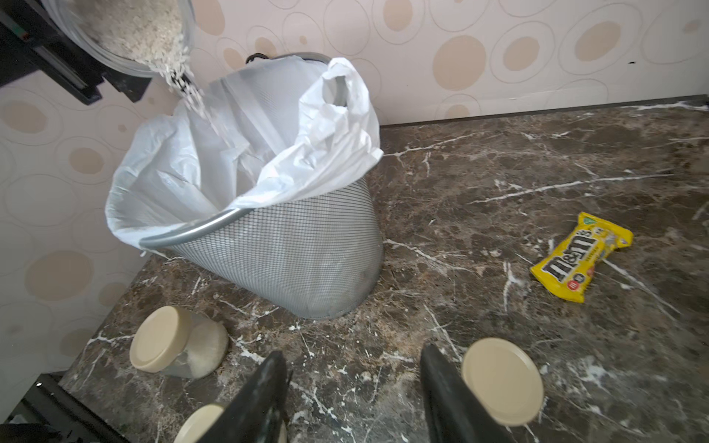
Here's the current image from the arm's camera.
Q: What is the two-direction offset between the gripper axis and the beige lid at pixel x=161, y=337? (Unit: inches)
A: left: 10.8, then down: 8.1
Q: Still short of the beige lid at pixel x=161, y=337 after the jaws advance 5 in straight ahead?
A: Yes
